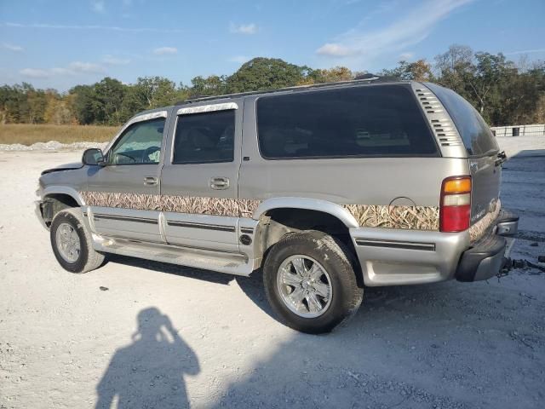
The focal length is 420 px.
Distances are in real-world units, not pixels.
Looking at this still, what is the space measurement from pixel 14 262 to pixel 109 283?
1.96 meters

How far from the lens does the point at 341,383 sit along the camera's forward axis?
9.64ft

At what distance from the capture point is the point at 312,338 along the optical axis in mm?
3590

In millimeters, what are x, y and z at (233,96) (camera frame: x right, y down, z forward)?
(-390, -1083, 4258)

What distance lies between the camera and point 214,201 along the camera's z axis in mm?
4070

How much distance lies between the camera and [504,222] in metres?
3.80

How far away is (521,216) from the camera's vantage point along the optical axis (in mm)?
7141

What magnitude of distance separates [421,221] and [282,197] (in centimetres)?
116

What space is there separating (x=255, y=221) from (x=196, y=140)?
3.87 feet

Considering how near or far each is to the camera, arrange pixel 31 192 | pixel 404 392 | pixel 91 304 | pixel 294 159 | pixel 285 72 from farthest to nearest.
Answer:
1. pixel 285 72
2. pixel 31 192
3. pixel 91 304
4. pixel 294 159
5. pixel 404 392

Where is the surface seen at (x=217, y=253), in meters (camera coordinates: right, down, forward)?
(-0.54, 0.49, 4.20)

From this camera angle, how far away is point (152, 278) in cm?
519

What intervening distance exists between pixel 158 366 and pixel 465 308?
2.81 m

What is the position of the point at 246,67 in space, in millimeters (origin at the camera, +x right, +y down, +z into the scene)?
(-4723, -24855, 77000)

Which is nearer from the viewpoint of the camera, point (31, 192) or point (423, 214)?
point (423, 214)

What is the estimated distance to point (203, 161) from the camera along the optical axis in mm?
4230

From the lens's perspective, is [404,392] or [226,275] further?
[226,275]

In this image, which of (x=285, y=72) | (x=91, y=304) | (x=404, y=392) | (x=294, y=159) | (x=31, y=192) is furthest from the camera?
(x=285, y=72)

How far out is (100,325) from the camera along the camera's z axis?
395cm

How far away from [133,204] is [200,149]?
109 cm

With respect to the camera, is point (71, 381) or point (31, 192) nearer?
point (71, 381)

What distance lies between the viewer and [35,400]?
9.43 feet

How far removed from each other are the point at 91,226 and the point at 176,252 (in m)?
1.37
